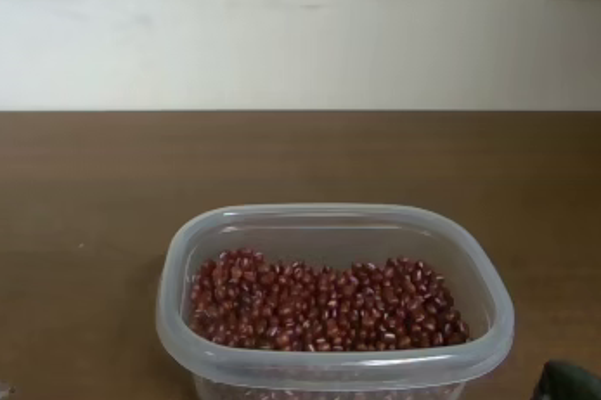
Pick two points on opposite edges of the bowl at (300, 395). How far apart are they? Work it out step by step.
Actual size ≈ 15.6 cm
Edge pixels: (156, 322), (513, 322)
Size in pixels = 513 - 156 = 357 px
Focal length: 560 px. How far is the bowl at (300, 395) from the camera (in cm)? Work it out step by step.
Depth = focal length · actual size / size in pixels = 560 · 15.6 / 357 = 24.5 cm
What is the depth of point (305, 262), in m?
0.32
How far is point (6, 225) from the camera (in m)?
0.43
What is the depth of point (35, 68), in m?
0.60
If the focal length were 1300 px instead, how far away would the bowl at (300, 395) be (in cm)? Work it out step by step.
Depth = focal length · actual size / size in pixels = 1300 · 15.6 / 357 = 56.8 cm
